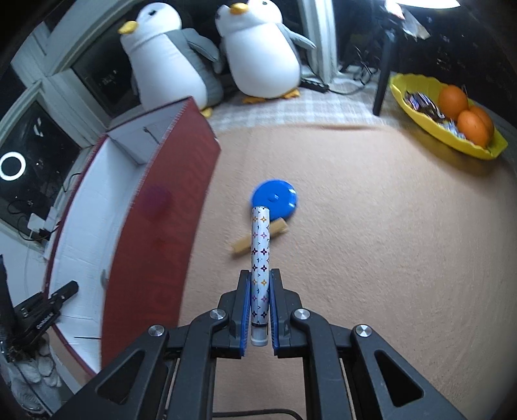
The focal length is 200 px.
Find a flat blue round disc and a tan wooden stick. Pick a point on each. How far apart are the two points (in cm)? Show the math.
Flat blue round disc: pixel (275, 199), depth ~ 21.3 cm
Tan wooden stick: pixel (243, 246), depth ~ 20.3 cm
Offset in the image plane ~ 6.0 cm
Depth offset = 21.3 - 20.3 = 1.0 cm
Distance = sqrt(offset in the image plane**2 + depth offset**2) = sqrt(6.0**2 + 1.0**2) = 6.1 cm
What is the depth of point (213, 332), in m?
0.068
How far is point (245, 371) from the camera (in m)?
0.159
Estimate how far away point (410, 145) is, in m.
0.217
